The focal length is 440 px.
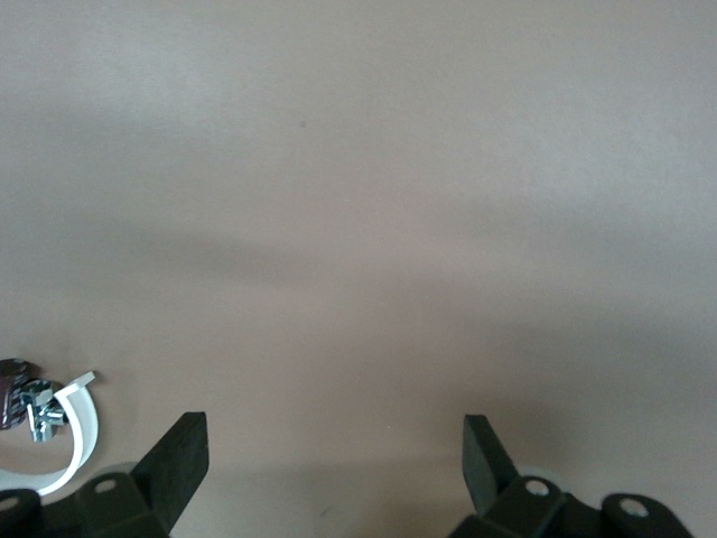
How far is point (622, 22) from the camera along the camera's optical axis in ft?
1.039

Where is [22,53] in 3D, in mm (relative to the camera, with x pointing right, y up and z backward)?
(-262, 170, -334)

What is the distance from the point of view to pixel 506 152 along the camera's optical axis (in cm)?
34.4

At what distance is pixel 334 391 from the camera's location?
0.409 meters

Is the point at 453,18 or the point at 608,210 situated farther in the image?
the point at 608,210

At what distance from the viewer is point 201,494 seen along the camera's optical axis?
448 mm

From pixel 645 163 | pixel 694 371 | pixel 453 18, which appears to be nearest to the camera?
pixel 453 18

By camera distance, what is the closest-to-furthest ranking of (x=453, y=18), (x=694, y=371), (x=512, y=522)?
(x=512, y=522)
(x=453, y=18)
(x=694, y=371)

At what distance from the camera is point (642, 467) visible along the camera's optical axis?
16.69 inches

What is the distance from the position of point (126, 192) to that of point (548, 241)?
35.7 cm

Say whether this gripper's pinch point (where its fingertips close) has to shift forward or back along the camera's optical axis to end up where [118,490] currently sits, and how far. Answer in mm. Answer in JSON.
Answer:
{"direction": "back", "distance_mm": 62}

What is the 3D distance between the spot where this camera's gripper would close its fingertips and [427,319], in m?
0.233

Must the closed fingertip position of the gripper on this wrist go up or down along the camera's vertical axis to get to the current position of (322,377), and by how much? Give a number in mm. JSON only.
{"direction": "down", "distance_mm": 34}

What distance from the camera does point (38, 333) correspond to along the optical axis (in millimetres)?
401

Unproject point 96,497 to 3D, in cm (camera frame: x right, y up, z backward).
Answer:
(-6.1, -5.2, -10.0)

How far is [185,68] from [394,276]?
234mm

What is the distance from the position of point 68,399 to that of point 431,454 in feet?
1.131

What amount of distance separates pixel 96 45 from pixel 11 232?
7.01 inches

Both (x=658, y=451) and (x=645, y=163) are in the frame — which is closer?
(x=645, y=163)

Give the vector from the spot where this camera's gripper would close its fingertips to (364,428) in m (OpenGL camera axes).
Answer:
(0.013, -0.088, -0.256)

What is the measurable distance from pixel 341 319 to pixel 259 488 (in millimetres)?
206

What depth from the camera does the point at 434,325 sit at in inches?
15.26

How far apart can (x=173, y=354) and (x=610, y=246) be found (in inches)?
15.73

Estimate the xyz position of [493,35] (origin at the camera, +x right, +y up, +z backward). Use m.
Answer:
(0.098, 0.178, -0.321)

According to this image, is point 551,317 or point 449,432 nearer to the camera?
point 551,317

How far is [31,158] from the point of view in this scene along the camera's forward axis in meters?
0.356

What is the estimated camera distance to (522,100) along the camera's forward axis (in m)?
0.333
